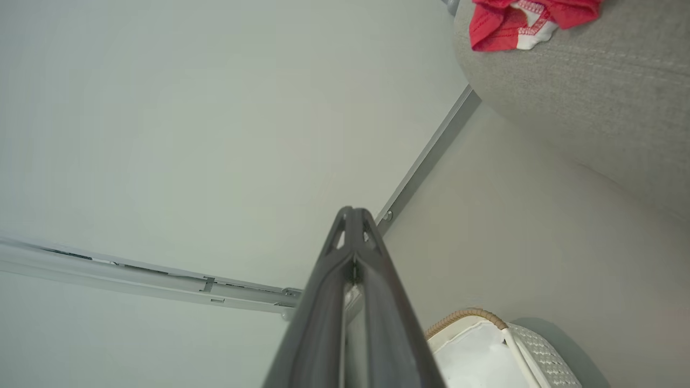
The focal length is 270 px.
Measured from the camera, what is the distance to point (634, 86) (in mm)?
148

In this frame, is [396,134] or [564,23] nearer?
[564,23]

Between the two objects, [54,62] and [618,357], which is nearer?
[618,357]

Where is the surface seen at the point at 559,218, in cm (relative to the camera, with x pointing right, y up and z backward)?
(36.8, -4.4, -44.5)

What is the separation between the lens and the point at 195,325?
0.681m

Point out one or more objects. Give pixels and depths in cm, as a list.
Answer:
- seat (592, 97): 18.0 cm

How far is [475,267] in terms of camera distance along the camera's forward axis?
1.839 feet

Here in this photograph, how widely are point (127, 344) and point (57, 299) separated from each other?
0.643ft

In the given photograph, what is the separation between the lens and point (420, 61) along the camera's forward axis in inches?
23.37

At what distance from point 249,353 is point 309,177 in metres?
0.494

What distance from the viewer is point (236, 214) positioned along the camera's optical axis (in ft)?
2.427

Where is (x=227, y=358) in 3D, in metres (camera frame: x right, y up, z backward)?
(-0.297, -0.419, -0.657)

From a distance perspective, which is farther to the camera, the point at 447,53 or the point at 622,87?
the point at 447,53

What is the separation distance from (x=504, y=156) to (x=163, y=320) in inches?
35.91

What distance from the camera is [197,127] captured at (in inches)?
23.29

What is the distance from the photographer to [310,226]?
2.654 ft

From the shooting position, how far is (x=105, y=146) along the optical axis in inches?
22.41

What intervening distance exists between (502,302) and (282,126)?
58.8 cm
